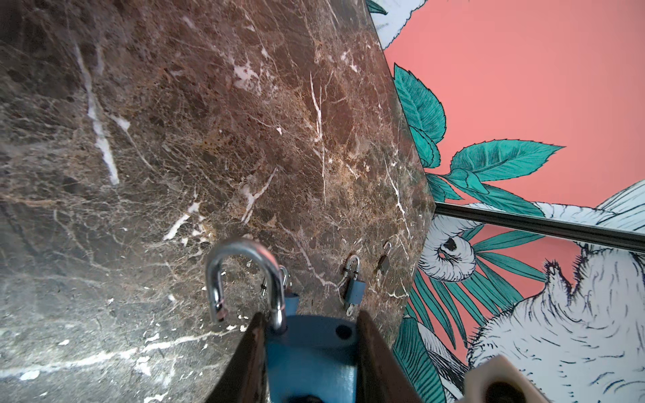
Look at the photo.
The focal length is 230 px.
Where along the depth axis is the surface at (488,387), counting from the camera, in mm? Estimated at 129 mm.
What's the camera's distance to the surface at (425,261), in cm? The surface at (425,261) sits about 78.2 cm away.
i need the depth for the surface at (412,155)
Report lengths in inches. The surface at (412,155) sits about 22.2 in away.
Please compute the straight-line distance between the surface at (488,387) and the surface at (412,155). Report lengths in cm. About 49.8 cm, straight-line.
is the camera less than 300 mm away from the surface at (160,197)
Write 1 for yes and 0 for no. 1
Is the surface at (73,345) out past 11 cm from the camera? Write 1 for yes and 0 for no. 1
